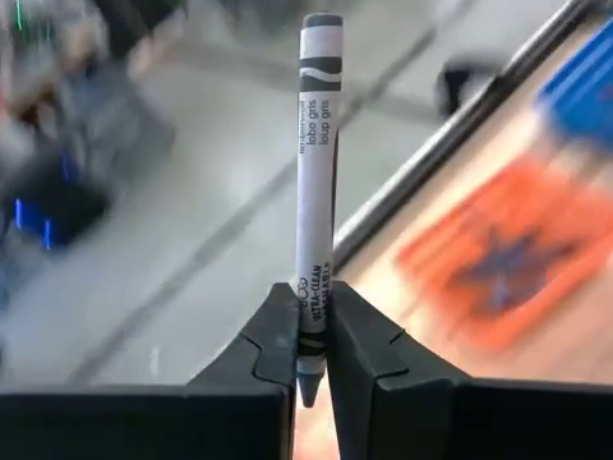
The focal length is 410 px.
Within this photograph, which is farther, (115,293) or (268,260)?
(115,293)

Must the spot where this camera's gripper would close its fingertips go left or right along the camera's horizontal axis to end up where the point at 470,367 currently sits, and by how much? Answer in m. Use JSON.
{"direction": "right", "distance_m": 0.138}

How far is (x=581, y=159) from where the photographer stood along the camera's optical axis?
0.443m

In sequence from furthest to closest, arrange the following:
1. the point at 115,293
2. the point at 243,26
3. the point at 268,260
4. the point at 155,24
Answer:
the point at 155,24
the point at 243,26
the point at 115,293
the point at 268,260

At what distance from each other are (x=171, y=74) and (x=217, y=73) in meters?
0.808

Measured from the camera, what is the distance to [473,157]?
50.6 centimetres

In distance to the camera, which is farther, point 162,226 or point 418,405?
point 162,226

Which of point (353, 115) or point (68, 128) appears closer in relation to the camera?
point (353, 115)

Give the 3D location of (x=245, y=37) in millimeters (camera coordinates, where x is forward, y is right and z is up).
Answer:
(3735, -559, 1752)

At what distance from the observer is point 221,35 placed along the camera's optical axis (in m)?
4.046

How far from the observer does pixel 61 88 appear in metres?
2.686

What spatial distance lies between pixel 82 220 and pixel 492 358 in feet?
9.475

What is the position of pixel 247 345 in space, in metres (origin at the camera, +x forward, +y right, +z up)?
(0.070, -0.010, -0.020)

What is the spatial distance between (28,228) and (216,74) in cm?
194.1

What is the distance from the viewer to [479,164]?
49.5 cm

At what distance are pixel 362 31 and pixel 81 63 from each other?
1.910 metres

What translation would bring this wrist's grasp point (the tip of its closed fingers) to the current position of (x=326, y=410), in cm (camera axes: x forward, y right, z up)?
(27.9, 1.8, -15.0)

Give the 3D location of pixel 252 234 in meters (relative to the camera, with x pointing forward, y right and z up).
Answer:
(2.002, -0.268, -0.022)

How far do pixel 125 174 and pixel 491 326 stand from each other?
3.126 m

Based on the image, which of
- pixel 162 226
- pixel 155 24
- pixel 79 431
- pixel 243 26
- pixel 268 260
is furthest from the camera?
pixel 155 24

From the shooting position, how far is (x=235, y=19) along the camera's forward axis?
3.798 meters

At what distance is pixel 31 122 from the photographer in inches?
104.14

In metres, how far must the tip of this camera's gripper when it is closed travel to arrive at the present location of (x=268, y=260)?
1.744

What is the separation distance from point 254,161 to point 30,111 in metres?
1.628

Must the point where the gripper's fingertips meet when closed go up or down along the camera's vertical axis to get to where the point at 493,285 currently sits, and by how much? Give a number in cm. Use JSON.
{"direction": "down", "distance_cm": 3.0}

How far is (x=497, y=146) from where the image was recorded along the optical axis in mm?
501

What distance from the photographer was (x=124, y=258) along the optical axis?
2.359 meters
